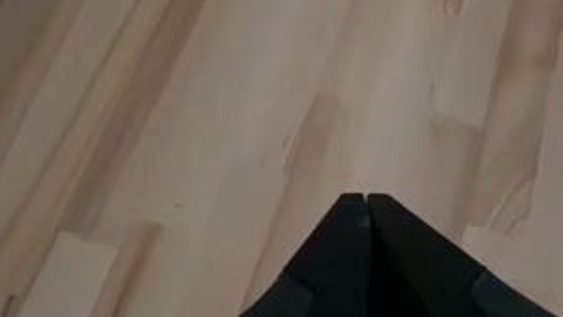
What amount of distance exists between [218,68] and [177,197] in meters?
0.107

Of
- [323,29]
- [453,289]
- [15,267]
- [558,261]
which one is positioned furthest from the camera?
[323,29]

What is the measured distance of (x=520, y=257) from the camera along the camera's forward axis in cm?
45.4

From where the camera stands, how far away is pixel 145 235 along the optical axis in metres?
0.435

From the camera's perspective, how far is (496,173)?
1.550ft

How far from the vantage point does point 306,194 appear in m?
0.454

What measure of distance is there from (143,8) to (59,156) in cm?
13.5

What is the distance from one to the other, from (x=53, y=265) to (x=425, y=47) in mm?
329

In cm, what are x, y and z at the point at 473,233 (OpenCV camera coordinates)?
(14.6, 5.6, 45.6)

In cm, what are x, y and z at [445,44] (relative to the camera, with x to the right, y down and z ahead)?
(13.9, -9.7, 50.3)

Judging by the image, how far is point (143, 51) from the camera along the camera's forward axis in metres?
0.476

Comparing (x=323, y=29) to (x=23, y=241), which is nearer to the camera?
(x=23, y=241)

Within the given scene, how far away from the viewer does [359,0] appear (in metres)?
0.508

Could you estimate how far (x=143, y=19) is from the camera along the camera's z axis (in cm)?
48.5

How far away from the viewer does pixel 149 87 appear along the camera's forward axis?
0.468 m

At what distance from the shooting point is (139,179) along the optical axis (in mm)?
446

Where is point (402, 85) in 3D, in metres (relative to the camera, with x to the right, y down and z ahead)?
(0.099, -0.060, 0.488)

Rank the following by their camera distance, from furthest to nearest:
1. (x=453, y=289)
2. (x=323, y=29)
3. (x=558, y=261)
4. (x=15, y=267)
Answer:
(x=323, y=29), (x=558, y=261), (x=15, y=267), (x=453, y=289)

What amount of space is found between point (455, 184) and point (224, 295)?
0.193 meters

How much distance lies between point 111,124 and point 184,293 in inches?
5.32

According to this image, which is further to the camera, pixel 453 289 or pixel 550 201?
pixel 550 201

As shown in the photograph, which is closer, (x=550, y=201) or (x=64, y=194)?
(x=64, y=194)

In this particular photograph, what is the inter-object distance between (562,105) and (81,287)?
1.310 feet
